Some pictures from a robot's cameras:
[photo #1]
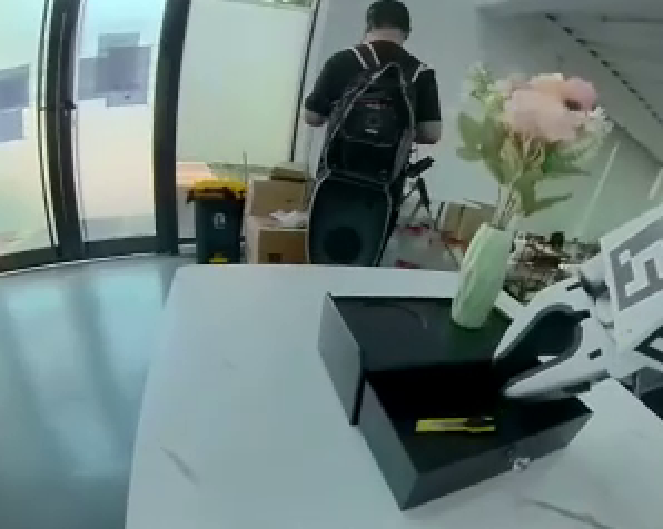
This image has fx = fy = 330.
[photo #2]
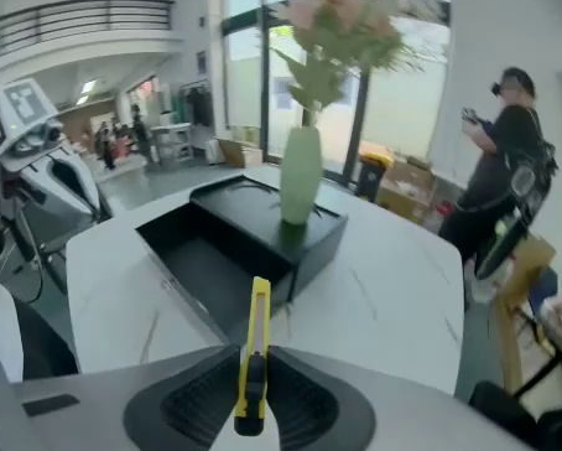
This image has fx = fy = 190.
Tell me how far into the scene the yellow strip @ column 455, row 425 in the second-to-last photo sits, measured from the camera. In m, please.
0.30
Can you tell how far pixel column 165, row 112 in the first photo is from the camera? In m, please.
2.50
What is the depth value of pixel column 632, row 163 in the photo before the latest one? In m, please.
3.75
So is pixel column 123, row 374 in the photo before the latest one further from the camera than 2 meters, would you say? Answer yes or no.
no
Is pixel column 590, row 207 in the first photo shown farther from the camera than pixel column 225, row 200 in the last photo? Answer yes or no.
yes
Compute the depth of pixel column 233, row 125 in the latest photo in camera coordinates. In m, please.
3.54
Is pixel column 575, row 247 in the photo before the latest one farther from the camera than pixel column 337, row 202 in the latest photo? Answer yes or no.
yes
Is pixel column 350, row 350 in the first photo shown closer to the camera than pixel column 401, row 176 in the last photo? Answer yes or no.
yes
